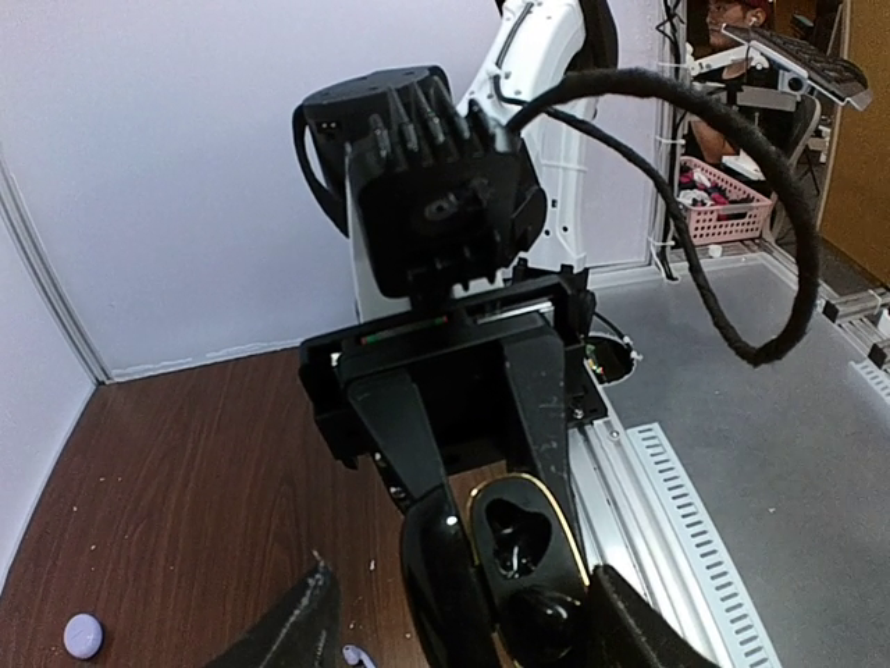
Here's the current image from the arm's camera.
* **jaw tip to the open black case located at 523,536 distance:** 0.8 inches
